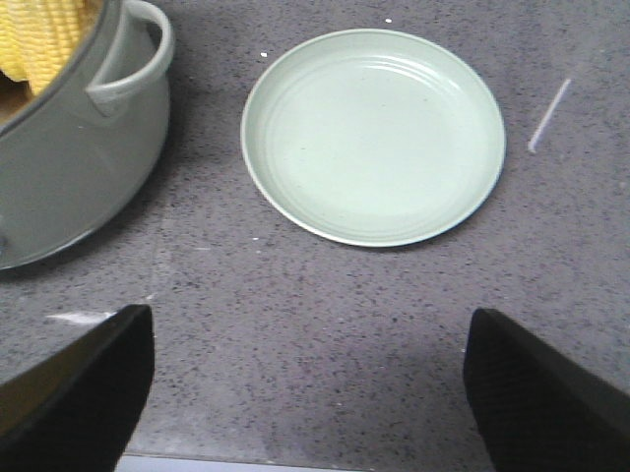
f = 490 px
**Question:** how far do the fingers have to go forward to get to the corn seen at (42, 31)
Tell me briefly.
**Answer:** Roughly 8.3 inches ahead of the tips.

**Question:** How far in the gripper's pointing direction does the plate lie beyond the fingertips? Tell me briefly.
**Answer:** That'd be 11.3 inches.

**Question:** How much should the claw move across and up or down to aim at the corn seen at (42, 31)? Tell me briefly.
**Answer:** The move is 6.2 inches left and 2.8 inches up.

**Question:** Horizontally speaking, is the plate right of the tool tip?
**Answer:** yes

